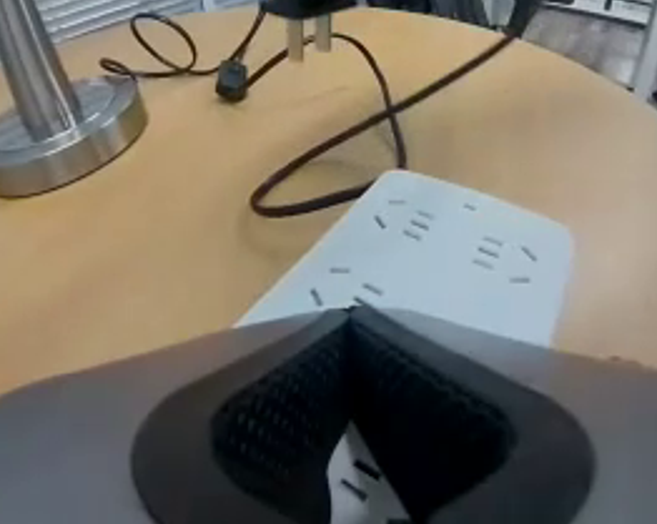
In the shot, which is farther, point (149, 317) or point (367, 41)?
point (367, 41)

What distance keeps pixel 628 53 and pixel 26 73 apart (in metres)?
3.100

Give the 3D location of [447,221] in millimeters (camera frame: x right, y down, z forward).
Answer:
(47, -14, 148)

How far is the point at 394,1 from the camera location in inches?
30.12

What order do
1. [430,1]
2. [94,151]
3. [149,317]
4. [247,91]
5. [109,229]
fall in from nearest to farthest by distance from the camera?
[149,317]
[109,229]
[94,151]
[247,91]
[430,1]

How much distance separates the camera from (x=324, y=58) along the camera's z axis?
0.340 m

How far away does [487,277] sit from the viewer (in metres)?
0.130

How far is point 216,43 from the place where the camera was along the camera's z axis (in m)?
0.419

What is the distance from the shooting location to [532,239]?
0.457 feet

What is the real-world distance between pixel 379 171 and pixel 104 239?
15.9 cm

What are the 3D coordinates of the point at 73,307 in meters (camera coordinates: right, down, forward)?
(-0.118, 0.028, 0.169)

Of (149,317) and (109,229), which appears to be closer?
(149,317)

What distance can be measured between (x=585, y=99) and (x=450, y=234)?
228mm

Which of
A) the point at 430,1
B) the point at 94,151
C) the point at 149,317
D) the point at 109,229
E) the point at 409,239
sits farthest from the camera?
the point at 430,1

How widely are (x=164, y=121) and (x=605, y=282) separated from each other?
0.311 meters

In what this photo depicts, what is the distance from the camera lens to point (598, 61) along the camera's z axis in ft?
6.044

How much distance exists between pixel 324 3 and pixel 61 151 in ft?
0.726

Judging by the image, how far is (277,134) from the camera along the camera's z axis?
0.250 metres

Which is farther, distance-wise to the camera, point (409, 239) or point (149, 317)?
point (149, 317)

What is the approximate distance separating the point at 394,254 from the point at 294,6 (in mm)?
92

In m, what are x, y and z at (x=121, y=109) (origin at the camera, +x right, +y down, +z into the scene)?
(-0.156, -0.103, 0.245)

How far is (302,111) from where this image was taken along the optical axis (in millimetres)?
271

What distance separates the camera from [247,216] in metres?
0.200
